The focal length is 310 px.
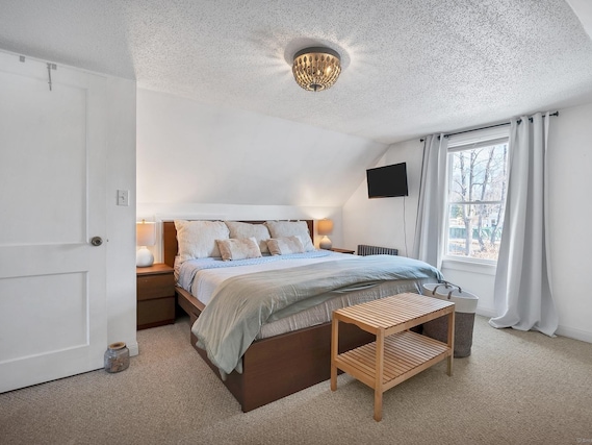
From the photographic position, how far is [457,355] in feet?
8.18

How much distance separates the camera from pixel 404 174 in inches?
167

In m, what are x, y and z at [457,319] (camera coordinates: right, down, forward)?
(1.32, 0.79, 2.46)

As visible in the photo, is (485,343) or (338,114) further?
(338,114)

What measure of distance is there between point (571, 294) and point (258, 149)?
3.67 m

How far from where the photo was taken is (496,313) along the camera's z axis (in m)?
3.38

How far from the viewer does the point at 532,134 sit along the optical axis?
315 centimetres

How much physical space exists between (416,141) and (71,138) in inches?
155

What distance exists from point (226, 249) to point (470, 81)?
9.23ft

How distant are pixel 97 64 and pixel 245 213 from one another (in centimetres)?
250

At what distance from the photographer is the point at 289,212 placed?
4881 mm

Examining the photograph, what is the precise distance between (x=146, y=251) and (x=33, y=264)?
1307 mm

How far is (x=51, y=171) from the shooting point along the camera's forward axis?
2.16 meters

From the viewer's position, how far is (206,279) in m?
2.69

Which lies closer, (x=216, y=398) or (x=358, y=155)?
(x=216, y=398)

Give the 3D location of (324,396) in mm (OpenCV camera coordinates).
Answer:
(182, 1110, 1952)

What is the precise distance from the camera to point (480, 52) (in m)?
1.98

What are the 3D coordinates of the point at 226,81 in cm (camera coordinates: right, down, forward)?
(-57, -116, 255)

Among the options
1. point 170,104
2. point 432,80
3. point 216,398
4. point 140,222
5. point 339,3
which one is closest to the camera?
point 339,3

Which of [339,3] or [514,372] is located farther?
[514,372]

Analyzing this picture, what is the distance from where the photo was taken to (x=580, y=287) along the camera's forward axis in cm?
289

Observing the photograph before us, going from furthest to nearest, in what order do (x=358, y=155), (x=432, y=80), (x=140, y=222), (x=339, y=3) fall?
1. (x=358, y=155)
2. (x=140, y=222)
3. (x=432, y=80)
4. (x=339, y=3)

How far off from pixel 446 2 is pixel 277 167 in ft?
9.35
